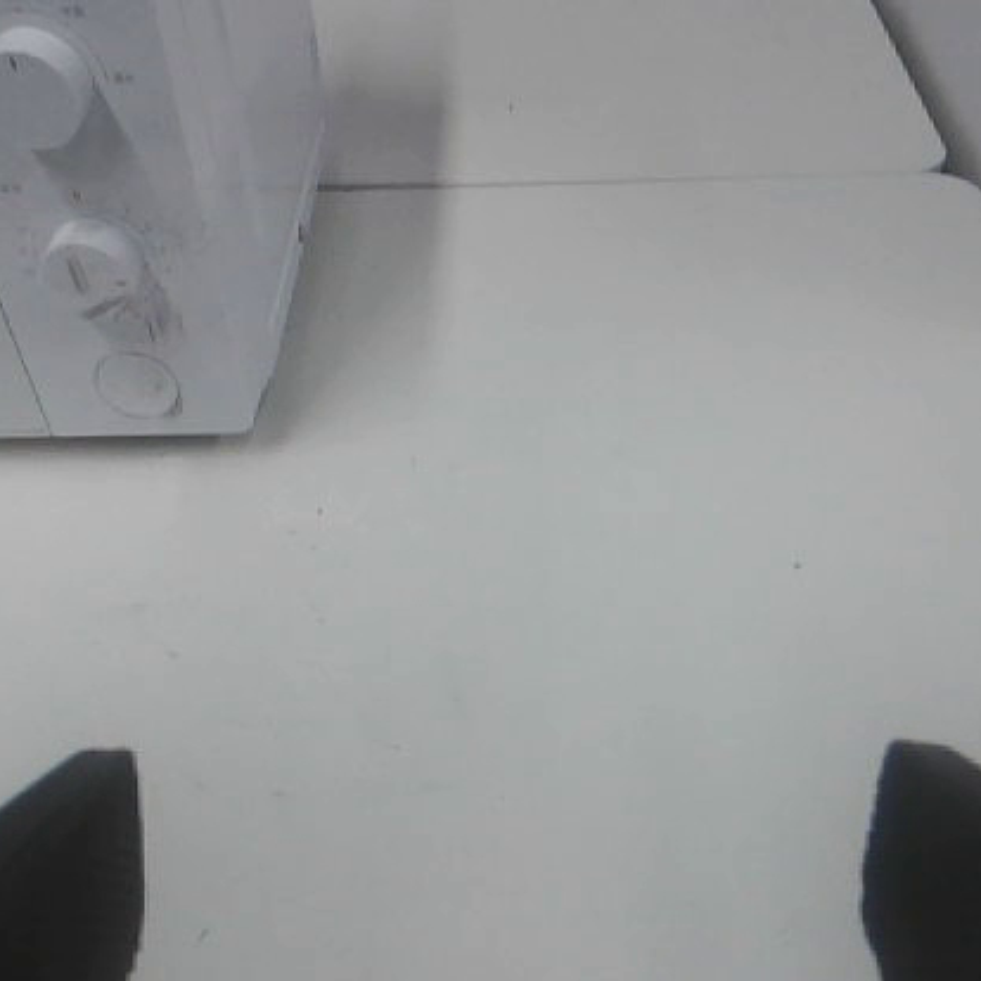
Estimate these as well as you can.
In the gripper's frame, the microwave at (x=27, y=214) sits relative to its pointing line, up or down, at 1.9 cm up.
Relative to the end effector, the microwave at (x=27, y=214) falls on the left.
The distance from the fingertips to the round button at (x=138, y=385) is 43.9 cm.
